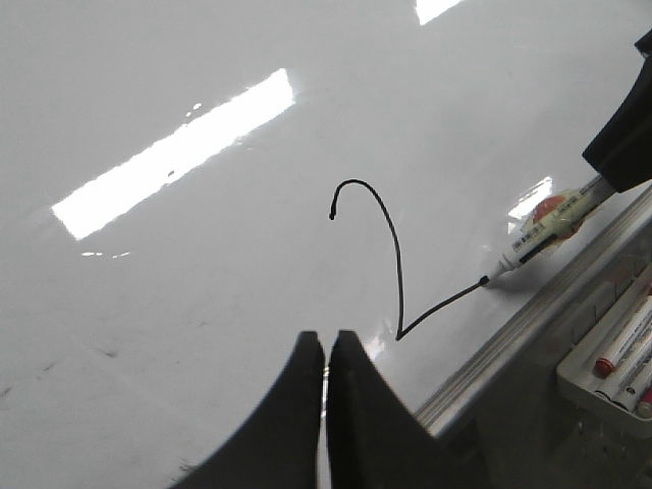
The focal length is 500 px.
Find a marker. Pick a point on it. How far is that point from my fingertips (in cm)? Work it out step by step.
Where the fingertips would meet: pixel (324, 366), depth ~ 11.6 cm
Marker: pixel (555, 223), depth ~ 30.9 cm
Ahead = object depth - fingertip depth = 30.9 - 11.6 = 19.3 cm
Right of the fingertips ~ 14.0 cm
Down from the fingertips ~ -3.3 cm
Total distance = sqrt(ahead**2 + right**2 + down**2) = sqrt(19.3**2 + 14.0**2 + (-3.3)**2) = 24.1 cm
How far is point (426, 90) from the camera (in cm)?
39.4
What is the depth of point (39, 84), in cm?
31.1
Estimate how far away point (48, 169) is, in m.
0.295
